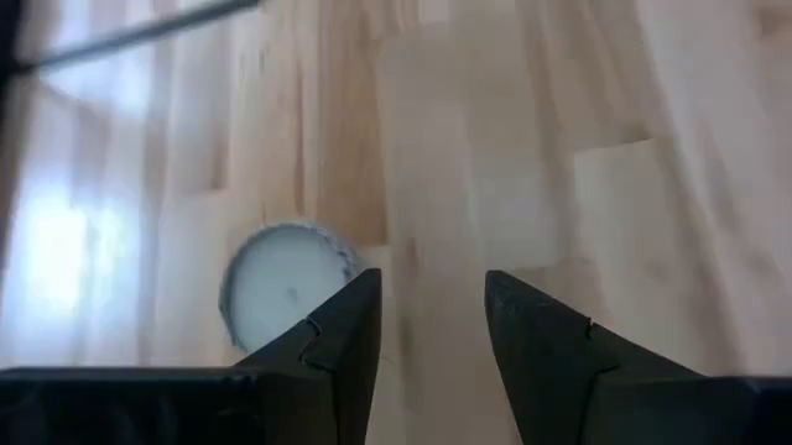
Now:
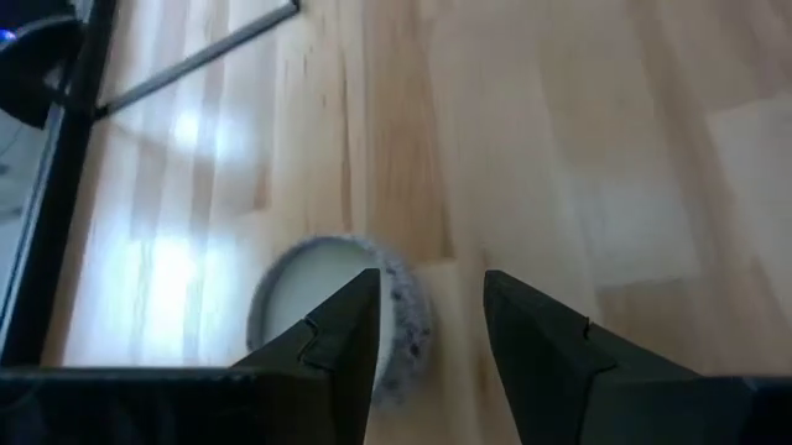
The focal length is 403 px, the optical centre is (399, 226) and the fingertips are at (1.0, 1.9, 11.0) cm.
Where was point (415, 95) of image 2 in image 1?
[363, 106]
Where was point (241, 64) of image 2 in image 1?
[194, 47]
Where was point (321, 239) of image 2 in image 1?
[285, 225]
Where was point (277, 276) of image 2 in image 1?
[246, 255]
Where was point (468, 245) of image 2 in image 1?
[400, 234]
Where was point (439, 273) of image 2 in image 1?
[376, 255]
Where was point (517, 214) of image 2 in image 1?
[438, 213]
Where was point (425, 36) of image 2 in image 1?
[372, 53]
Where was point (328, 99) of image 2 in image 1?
[284, 98]
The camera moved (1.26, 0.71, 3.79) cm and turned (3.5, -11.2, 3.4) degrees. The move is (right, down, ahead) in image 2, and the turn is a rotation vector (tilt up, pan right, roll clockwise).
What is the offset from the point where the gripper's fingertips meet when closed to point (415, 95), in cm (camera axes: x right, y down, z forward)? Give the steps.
Same point in image 1: (363, 106)
Lens distortion: small
Corrected for the turn = (363, 106) rotated by (-3.5, 11.2, -3.4) degrees = (436, 132)
Parallax in y = 132 - 95 = 37 px
Pixels from centre = 132 - 226 = -94 px
Depth = (focal length * move down - pixels from centre * move ahead) / parallax = (403 * 0.71 - (-94) * 3.79) / 37 = (286.13 - (-356.26)) / 37 = 642.39 / 37 = 17.4 cm
Right of the camera = (x - centre x) * depth / focal length = (415 - 399) * 17.4 / 403 = 0.7 cm
Down from the camera = (y - centre y) * depth / focal length = (95 - 226) * 17.4 / 403 = -5.7 cm
Offset = (right, down, depth) - fingertips = (0.7, -5.7, 17.4) - (1.0, 1.9, 11.0) = (-0.3, -7.6, 6.4) cm
Between the fingers? no
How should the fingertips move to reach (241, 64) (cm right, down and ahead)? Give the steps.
Same point in image 1: (194, 47)
Lens distortion: small
Corrected for the turn = (194, 47) rotated by (-3.5, 11.2, -3.4) degrees = (280, 97)
Parallax in x = 280 - 241 = 39 px
Pixels from centre = 280 - 399 = -119 px
Depth = (focal length * move right - pixels from centre * move ahead) / parallax = (403 * 1.26 - (-119) * 3.79) / 39 = (507.78 - (-451.01)) / 39 = 958.79 / 39 = 24.6 cm
Right of the camera = (x - centre x) * depth / focal length = (241 - 399) * 24.6 / 403 = -9.6 cm
Down from the camera = (y - centre y) * depth / focal length = (64 - 226) * 24.6 / 403 = -9.9 cm
Offset = (right, down, depth) - fingertips = (-9.6, -9.9, 24.6) - (1.0, 1.9, 11.0) = (-10.6, -11.8, 13.6) cm
Between the fingers? no
